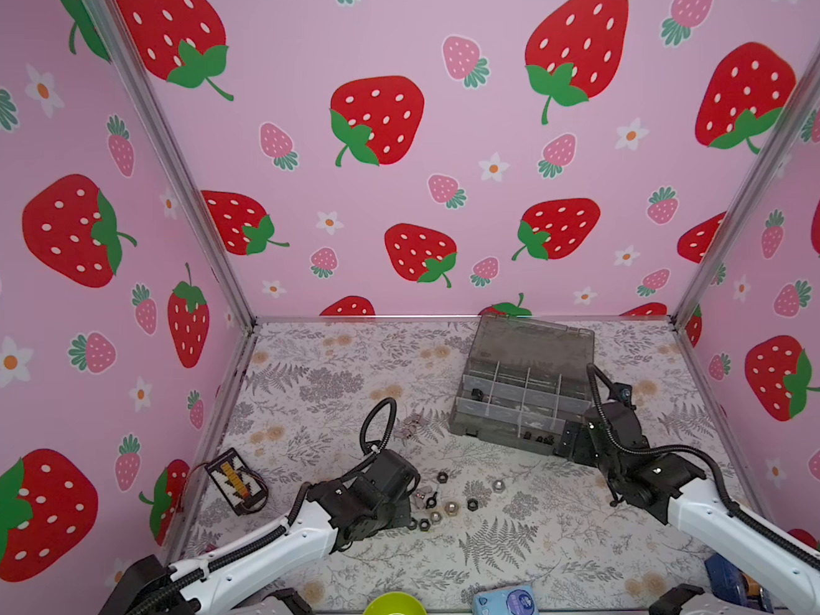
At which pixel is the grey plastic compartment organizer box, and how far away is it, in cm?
(530, 369), 114.9 cm
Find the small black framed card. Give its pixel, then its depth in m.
(233, 478), 0.926 m
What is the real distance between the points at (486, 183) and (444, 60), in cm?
24.6
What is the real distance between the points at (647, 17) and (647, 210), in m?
0.379
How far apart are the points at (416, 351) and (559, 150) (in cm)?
55.9
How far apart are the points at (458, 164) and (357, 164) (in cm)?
21.1
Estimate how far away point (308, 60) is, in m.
0.806
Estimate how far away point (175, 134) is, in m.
0.884
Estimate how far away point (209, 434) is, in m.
1.063
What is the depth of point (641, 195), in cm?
101.3
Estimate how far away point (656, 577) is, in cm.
82.2
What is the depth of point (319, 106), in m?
0.857
